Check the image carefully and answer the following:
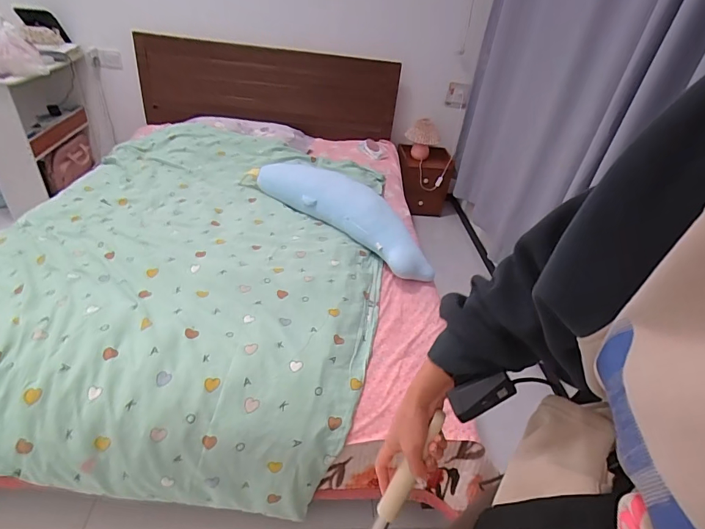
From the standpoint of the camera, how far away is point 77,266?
122.1 centimetres

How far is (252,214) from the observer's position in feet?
5.188

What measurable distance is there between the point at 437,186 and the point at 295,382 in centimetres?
207.3

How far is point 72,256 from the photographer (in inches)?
49.70

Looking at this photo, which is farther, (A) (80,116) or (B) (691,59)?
(A) (80,116)

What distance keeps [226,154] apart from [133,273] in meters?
0.980

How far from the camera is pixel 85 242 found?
1330mm

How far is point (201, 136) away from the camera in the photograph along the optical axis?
1.944 meters

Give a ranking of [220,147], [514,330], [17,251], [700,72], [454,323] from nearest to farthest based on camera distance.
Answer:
[514,330] → [454,323] → [700,72] → [17,251] → [220,147]

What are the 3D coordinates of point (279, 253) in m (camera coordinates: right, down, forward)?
(-0.255, -0.039, 1.431)

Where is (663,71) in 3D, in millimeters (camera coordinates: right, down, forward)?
(827, -513, 1090)

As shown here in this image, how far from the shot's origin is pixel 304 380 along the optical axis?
102.0 cm

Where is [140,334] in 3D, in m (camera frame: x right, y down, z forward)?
(-0.536, 0.177, 1.036)

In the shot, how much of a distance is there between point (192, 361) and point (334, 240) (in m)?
0.712

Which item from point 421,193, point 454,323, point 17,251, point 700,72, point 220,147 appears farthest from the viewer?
point 421,193

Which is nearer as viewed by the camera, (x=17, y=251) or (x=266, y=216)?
(x=17, y=251)

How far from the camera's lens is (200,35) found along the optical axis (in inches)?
82.57

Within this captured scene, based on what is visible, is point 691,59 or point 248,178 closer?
point 691,59

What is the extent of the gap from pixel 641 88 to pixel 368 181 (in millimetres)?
1252

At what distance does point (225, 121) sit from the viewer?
7.391ft

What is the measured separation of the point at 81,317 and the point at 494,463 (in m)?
1.115

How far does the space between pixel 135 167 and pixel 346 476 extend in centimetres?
148.2

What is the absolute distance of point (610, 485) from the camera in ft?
1.152
